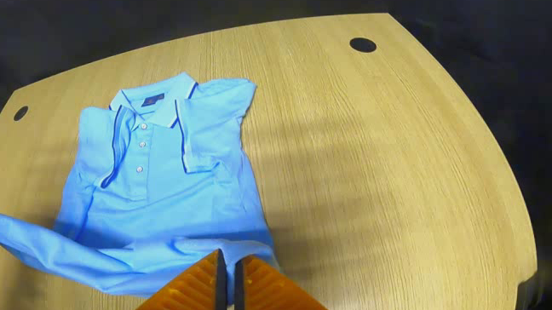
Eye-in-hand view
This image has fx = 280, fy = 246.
Question: Where along the depth axis is the point at (307, 192), counting from the camera? Round it. Write numbers in words.
Answer: Thirty-two centimetres

Question: Where along the depth axis is the point at (343, 66), counting from the camera? Round it. Write numbers in words.
Answer: Forty-four centimetres

Question: Where along the depth axis is the point at (347, 88), counting from the camera? Round it. Write numbers in words.
Answer: Forty-one centimetres

Question: Where along the depth axis is the point at (387, 257), counting from the camera? Round it. Write numbers in words.
Answer: Twenty-seven centimetres

Question: Where along the depth axis is the point at (352, 247), counting from the camera? Round it. Write numbers in words.
Answer: Twenty-eight centimetres

